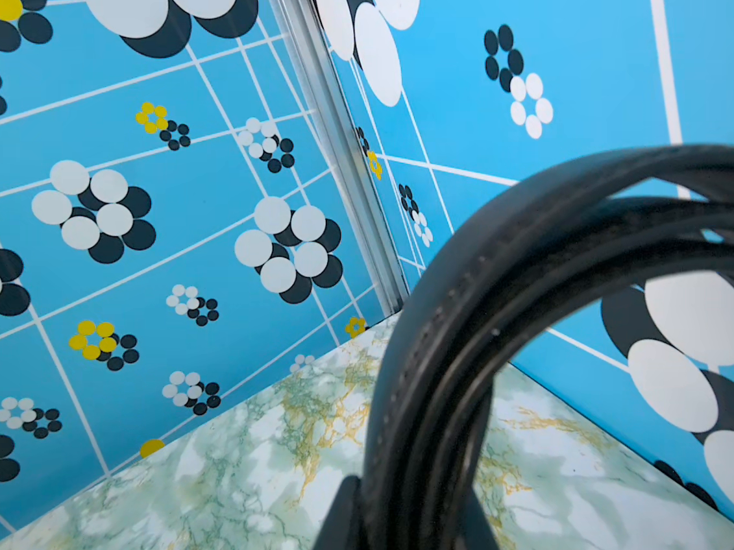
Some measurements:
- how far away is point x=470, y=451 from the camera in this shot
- Estimated at 7.1 centimetres.
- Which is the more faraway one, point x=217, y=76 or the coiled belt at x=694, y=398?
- My answer is point x=217, y=76.
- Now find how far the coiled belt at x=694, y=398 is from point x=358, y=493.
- Best guess: 25.6 centimetres.
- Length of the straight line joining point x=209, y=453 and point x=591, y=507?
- Close to 37.6 centimetres.
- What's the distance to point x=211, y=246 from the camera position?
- Estimated at 56.3 centimetres.
